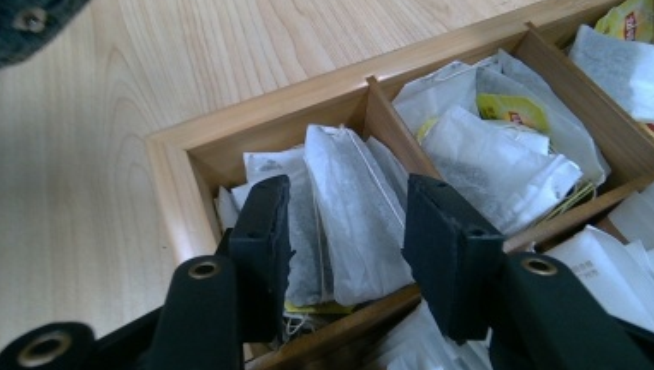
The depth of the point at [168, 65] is 233 mm.
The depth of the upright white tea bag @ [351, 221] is 113 mm.
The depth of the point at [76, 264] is 174 mm.
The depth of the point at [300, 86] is 129 mm.
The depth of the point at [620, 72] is 147 mm.
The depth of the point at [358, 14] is 255 mm.
